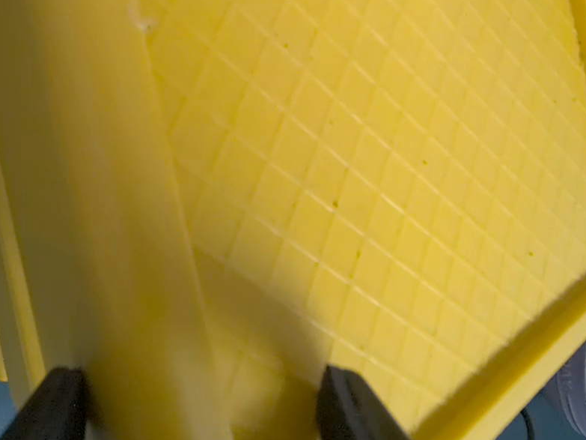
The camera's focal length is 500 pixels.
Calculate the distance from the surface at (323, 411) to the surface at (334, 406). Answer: ~8mm
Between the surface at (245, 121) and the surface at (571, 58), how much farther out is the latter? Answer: ~74mm
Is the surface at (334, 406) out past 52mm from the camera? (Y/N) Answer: Y
